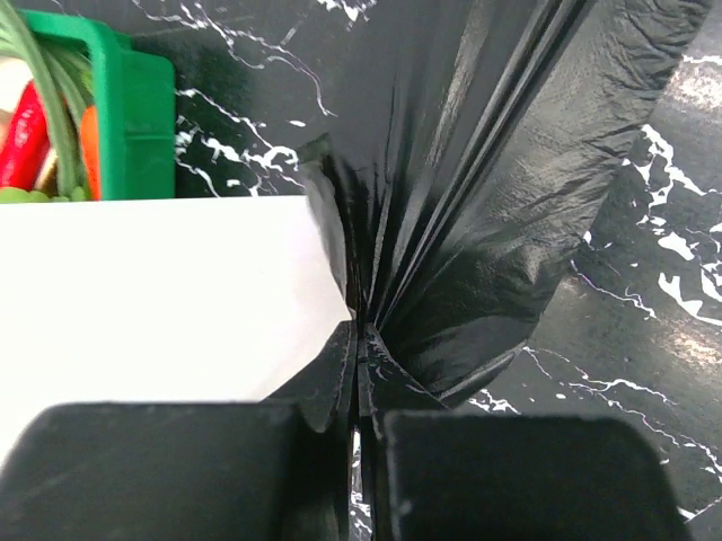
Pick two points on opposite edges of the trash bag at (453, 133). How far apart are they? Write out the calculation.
Physical size ≈ 14.5 cm
Edge pixels: (347, 76), (596, 211)
Size in pixels = sqrt((596 - 347)^2 + (211 - 76)^2) = 283 px
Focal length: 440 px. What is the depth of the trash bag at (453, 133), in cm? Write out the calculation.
Distance from the camera = focal length * physical size / size in pixels = 440 * 14.5 / 283 = 22.5 cm
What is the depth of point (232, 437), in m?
0.032
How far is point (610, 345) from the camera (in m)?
0.212
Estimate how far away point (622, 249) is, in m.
0.199
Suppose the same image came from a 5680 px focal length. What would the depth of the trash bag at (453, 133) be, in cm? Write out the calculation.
Distance from the camera = focal length * physical size / size in pixels = 5680 * 14.5 / 283 = 291.0 cm
